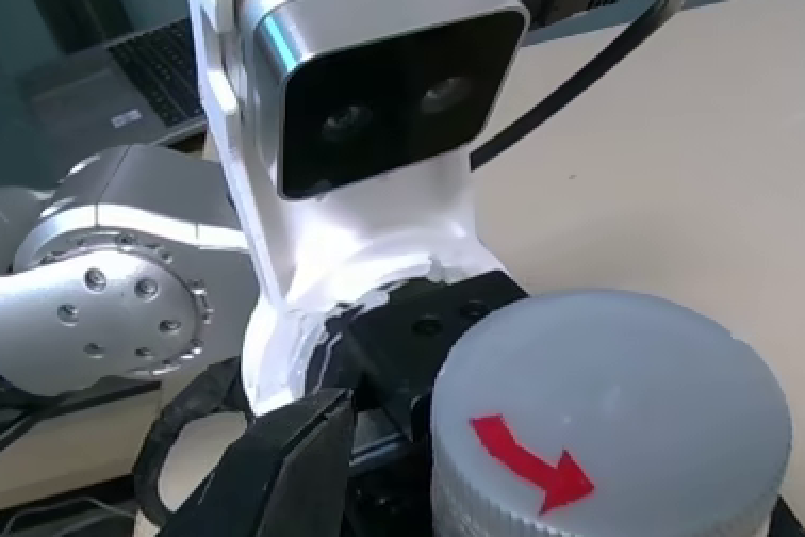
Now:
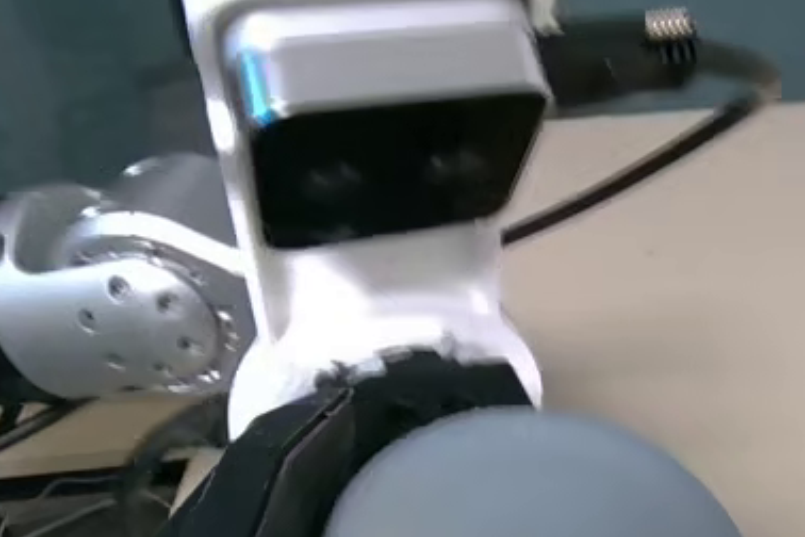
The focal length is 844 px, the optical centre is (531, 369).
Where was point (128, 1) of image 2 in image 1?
out of view
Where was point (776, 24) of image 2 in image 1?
out of view
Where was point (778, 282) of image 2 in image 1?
[709, 181]
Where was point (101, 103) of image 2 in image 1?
out of view
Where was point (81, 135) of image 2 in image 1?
out of view
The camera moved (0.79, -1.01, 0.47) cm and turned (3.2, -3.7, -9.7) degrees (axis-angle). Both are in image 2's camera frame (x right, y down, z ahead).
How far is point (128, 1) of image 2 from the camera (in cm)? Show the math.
Match in image 1: out of view, so can't triangulate
Estimated depth ≈ 103.7 cm
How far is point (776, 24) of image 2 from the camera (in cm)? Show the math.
Match in image 1: out of view, so can't triangulate
Estimated depth ≈ 117.0 cm
